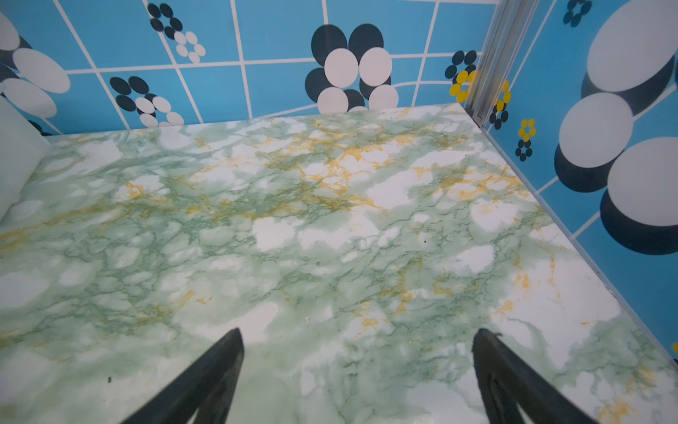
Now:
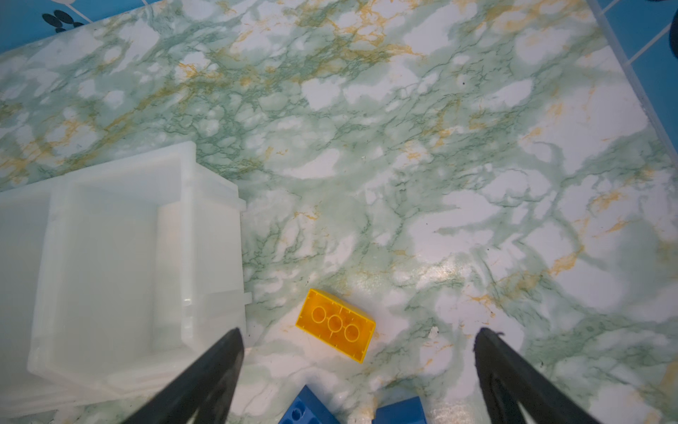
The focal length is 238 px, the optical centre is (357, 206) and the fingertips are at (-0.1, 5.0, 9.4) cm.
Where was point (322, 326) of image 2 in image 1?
out of view
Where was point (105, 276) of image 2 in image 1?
out of view
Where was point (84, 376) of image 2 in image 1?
out of view
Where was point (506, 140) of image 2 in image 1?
[477, 313]
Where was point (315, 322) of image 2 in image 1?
out of view
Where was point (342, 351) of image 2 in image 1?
out of view
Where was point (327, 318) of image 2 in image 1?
out of view
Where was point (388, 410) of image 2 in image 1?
out of view
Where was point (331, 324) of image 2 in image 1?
out of view
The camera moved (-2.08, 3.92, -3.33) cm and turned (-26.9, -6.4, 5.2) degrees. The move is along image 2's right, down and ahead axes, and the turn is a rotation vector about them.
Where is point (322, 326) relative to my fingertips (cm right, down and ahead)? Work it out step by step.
Match in image 1: out of view, so can't triangulate
Depth by eye: about 20.5 cm
Right of the camera: about -3.0 cm
Down from the camera: about 9.7 cm
From the fingertips = (right, down, depth) - fingertips = (-3.0, 9.7, 20.5) - (-0.1, 5.0, 9.4) = (-2.9, 4.7, 11.1) cm
Is that point where the fingertips would close? no
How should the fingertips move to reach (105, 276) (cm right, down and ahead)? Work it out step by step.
Match in image 1: out of view, so can't triangulate
Depth by eye: about 20.7 cm
Right of the camera: about -22.1 cm
Down from the camera: about 5.7 cm
From the fingertips = (right, down, depth) - fingertips = (-22.1, 5.7, 20.7) - (-0.1, 5.0, 9.4) = (-22.0, 0.7, 11.3) cm
Is that point where the fingertips would close? no
